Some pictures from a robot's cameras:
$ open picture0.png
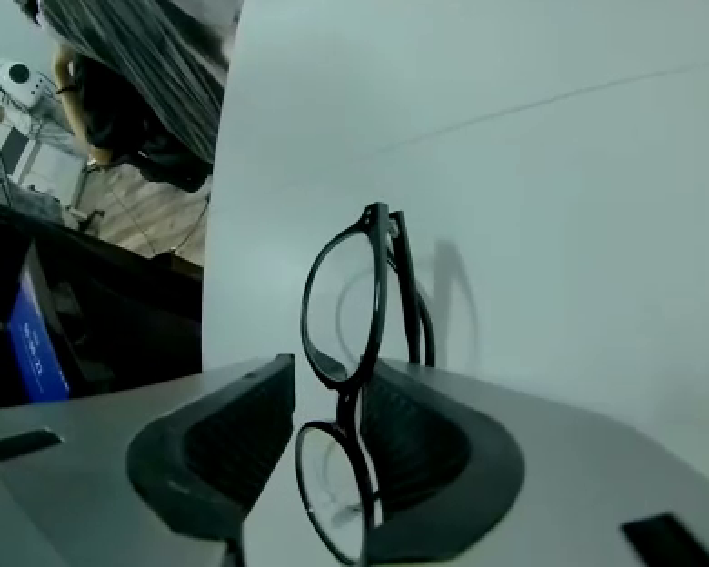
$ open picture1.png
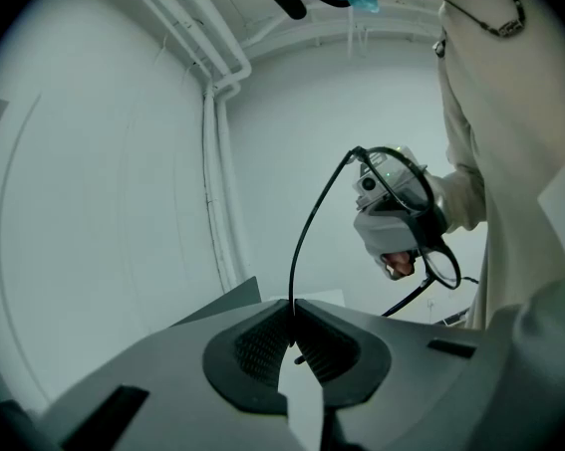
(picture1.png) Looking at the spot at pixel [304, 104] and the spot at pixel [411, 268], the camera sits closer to the spot at pixel [411, 268].
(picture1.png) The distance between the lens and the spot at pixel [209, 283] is 81.2cm.
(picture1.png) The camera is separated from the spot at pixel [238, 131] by 123.9cm.
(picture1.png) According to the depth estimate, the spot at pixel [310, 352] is 6.5cm from the camera.
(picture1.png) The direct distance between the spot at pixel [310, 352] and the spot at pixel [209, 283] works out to 91.1cm.
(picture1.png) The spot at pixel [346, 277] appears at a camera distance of 102.4cm.
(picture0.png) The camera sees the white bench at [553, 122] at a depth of 11.6cm.
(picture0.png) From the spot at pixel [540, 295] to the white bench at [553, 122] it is 9.4cm.
